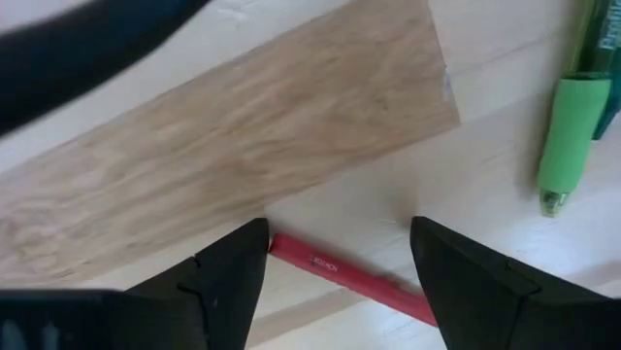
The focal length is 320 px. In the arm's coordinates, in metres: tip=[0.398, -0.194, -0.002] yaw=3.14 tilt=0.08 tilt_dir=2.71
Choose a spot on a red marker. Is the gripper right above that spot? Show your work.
Red marker: pixel (291, 250)
Spot straight below the gripper: (340, 228)
Gap right in the picture ~ -0.017 m
Gap up in the picture ~ -0.006 m
Picture right, in the arm's axes = (cos(yaw), sin(yaw)) = (cos(3.14), sin(3.14)) = (-1.000, 0.002)
Picture up, in the arm's axes = (-sin(yaw), cos(yaw)) = (-0.002, -1.000)
Move = gap right * picture right + gap up * picture up = -0.017 * (-1.000, 0.002) + (-0.006) * (-0.002, -1.000) = (0.017, 0.006) m
Goal = tip + move = (0.398, -0.194) + (0.017, 0.006) = (0.415, -0.188) m
Distance to move = sqrt(0.017**2 + 0.006**2) = 0.018 m
Lined up (within 0.02 m)? 0.018 < 0.02, so yes
